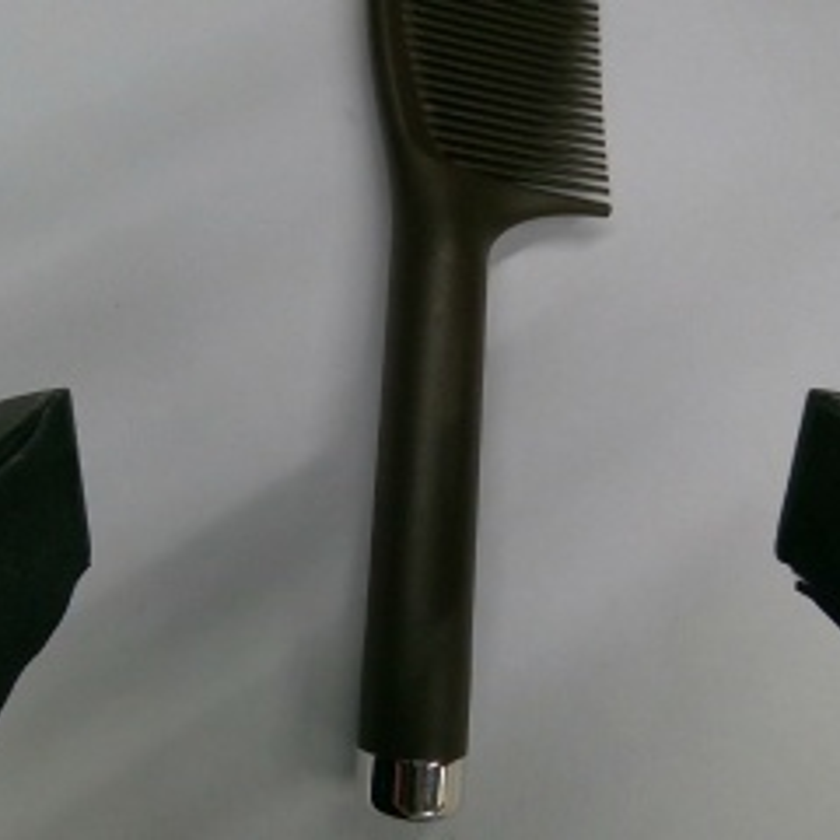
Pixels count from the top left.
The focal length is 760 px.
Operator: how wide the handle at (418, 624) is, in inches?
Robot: Approx. 0.7 inches.
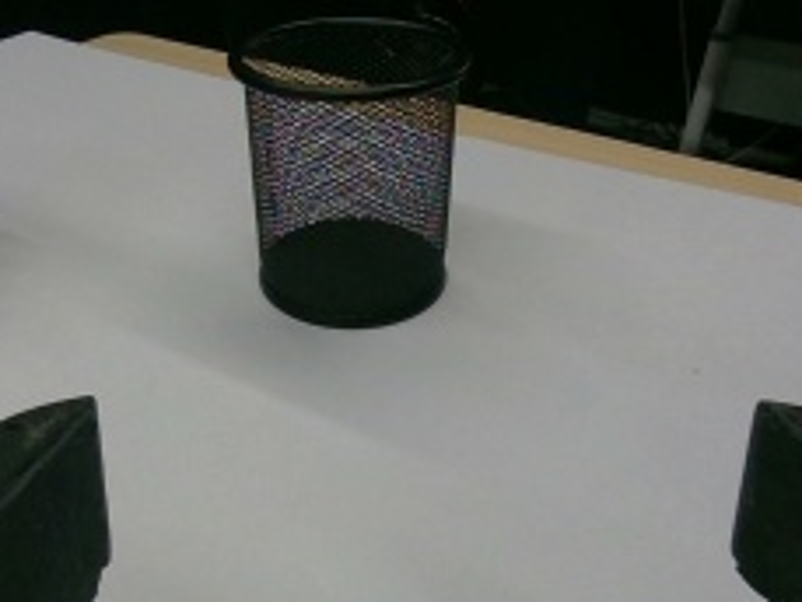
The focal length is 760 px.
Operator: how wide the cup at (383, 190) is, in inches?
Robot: Approx. 2.9 inches.
